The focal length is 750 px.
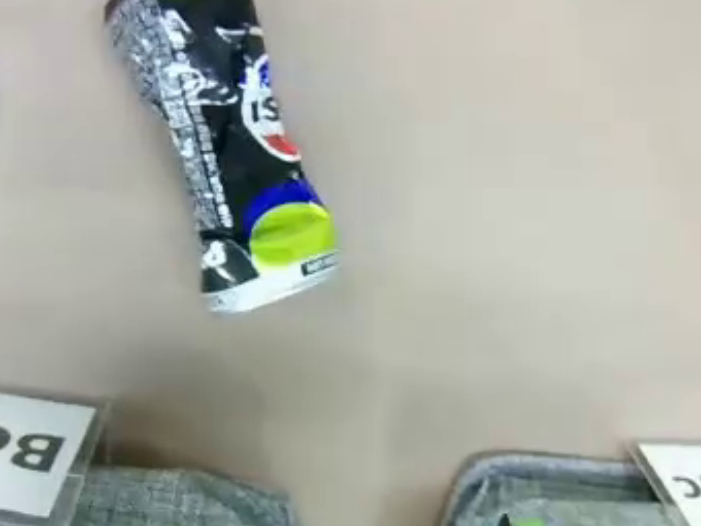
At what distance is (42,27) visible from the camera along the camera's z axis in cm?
29.5

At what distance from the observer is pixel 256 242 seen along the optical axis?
0.26 meters

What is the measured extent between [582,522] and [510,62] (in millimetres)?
196

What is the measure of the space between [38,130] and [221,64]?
3.79 inches

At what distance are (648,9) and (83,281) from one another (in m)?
0.29

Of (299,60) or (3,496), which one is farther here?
(299,60)

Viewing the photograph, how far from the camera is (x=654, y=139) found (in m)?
0.34

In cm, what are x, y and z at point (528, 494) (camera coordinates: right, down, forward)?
(8.0, 9.8, 31.1)

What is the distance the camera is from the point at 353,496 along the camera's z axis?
0.32 m

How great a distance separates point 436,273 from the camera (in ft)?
1.06

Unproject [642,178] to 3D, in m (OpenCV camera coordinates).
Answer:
(0.138, -0.042, 0.336)

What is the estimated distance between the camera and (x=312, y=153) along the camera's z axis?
1.029 feet

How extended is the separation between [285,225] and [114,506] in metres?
0.12

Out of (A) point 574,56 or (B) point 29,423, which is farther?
(A) point 574,56

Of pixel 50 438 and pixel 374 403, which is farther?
pixel 374 403

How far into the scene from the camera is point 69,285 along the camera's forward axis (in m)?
0.30

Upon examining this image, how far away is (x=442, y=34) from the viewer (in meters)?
0.32
